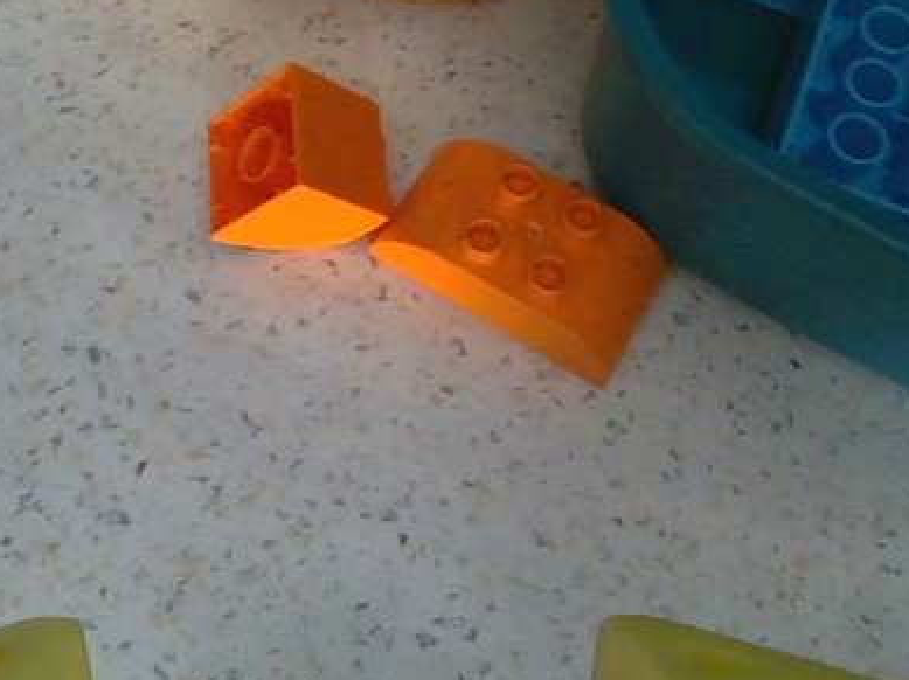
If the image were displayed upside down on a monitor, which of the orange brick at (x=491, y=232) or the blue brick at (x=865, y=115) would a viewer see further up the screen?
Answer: The orange brick
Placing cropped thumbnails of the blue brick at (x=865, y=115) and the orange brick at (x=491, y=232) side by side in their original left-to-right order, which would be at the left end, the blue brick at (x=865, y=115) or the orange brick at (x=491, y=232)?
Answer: The orange brick
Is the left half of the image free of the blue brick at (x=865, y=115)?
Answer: Yes
